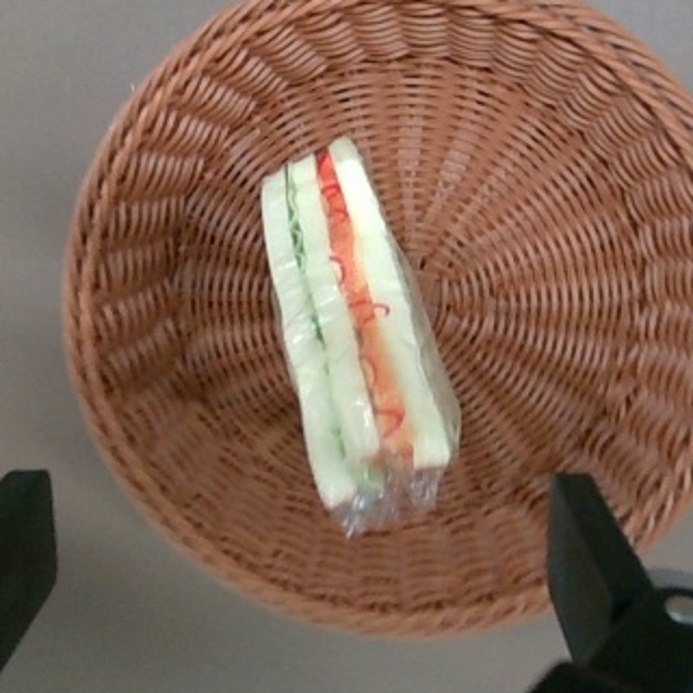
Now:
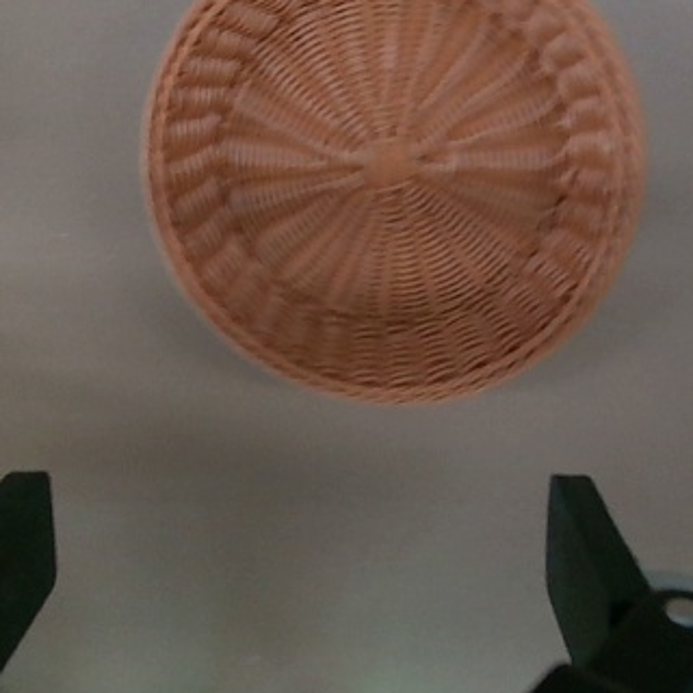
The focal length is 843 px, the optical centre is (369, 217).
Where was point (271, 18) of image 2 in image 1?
[320, 62]
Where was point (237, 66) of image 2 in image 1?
[252, 106]
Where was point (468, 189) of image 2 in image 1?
[491, 364]
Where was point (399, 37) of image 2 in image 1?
[472, 145]
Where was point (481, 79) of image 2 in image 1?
[556, 233]
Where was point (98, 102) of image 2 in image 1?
[50, 88]
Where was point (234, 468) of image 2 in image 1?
[53, 620]
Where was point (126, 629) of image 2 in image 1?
out of view
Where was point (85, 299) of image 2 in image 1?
out of view
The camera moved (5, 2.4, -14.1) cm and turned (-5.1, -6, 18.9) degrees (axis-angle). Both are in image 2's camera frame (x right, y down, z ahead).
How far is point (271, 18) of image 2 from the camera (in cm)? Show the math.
In image 1: (320, 62)
Lens distortion: small
Corrected for the turn = (320, 62) rotated by (5.1, 6, -18.9) degrees = (346, -5)
Shift in x = 346 - 271 = 75 px
Pixels from centre = 346 - 369 = -23 px
Depth = (focal length * move right - pixels from centre * move ahead) / shift = (843 * 5 - (-23) * (-14.1)) / 75 = (4215 - 324.3) / 75 = 3890.7 / 75 = 51.9 cm
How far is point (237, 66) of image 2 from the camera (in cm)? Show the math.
In image 1: (252, 106)
Lens distortion: small
Corrected for the turn = (252, 106) rotated by (5.1, 6, -18.9) degrees = (297, 61)
Shift in x = 297 - 237 = 60 px
Pixels from centre = 297 - 369 = -72 px
Depth = (focal length * move right - pixels from centre * move ahead) / shift = (843 * 5 - (-72) * (-14.1)) / 60 = (4215 - 1015.2) / 60 = 3199.8 / 60 = 53.3 cm
